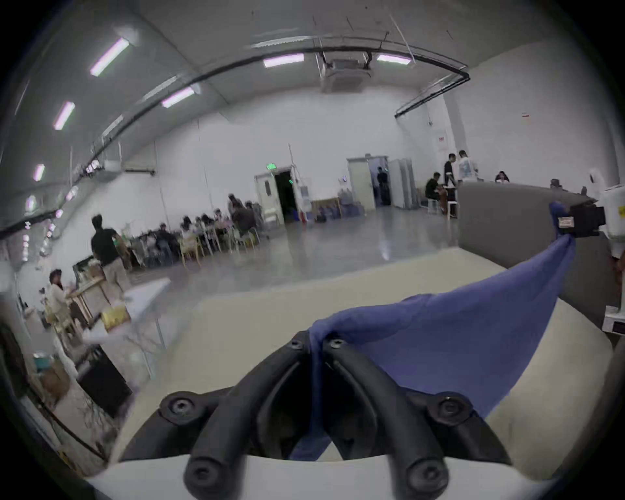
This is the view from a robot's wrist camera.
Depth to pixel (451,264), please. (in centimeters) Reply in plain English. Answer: The distance between the lens and pixel (451,264) is 98.2 cm.
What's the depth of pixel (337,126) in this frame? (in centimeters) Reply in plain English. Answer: Pixel (337,126) appears at a camera distance of 591.5 cm.
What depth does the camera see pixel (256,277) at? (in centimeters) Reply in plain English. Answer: The camera is separated from pixel (256,277) by 279.3 cm.
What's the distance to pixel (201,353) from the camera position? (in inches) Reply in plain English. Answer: Pixel (201,353) has a depth from the camera of 26.1 in.
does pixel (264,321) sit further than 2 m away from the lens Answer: no
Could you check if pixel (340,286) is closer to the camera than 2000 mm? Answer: yes
